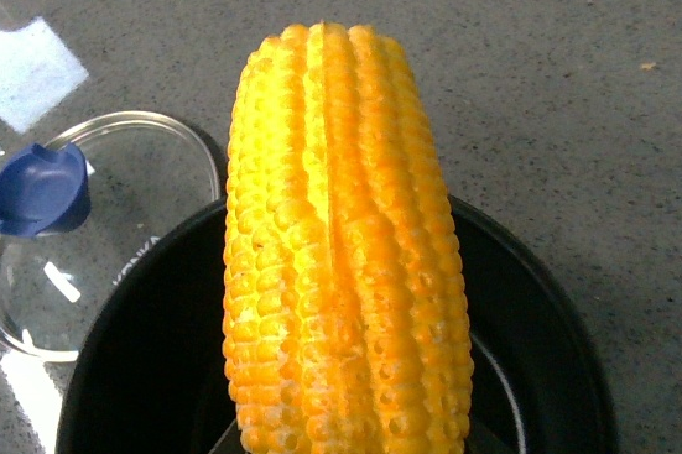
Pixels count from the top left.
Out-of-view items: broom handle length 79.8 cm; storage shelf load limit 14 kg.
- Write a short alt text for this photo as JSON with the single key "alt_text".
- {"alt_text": "A yellow ear of corn held above a dark round container, with a clear lid nearby"}
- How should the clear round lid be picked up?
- Gently, by its blue knob.
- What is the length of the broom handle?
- 79.8 cm
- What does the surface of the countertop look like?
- It is grey with small dark and light speckles.
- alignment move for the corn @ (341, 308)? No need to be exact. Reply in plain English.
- 3 mm to the left and 31 mm up in the gripper's own frame.
